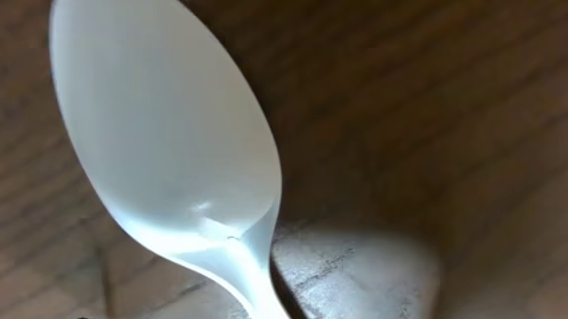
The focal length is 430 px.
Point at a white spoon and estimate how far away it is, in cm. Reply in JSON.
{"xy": [170, 136], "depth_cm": 8.6}
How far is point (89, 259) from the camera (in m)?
0.099
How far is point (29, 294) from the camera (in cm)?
10.4
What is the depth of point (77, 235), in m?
0.097
